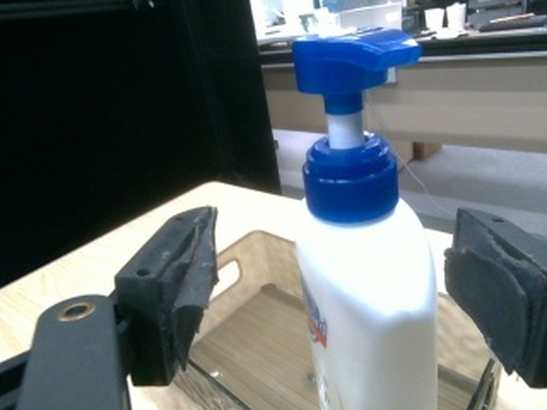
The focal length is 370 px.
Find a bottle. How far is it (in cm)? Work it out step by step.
Pixel: (363, 250)
Edge pixels: (301, 226), (416, 218)
Span in the image = √((416 − 301)² + (226 − 218)²) = 115 px
Actual span ≈ 4.4 cm
Depth = focal length × actual span / span in the image = 370 × 4.4 / 115 = 14.2 cm
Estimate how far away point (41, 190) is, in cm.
116.2
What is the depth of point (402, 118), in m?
1.66
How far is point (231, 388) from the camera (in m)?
0.33
